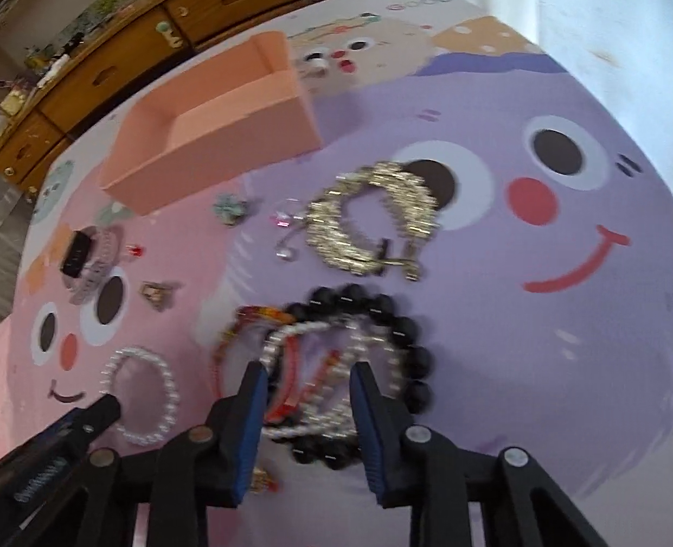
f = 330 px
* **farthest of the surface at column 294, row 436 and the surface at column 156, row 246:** The surface at column 156, row 246
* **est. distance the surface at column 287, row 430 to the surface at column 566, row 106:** 11 inches
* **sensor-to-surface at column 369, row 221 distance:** 7 inches
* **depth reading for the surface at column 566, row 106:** 7 inches
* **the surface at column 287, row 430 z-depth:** 5 inches
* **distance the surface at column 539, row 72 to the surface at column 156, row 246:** 14 inches
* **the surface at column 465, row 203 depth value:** 7 inches
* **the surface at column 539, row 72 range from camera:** 8 inches
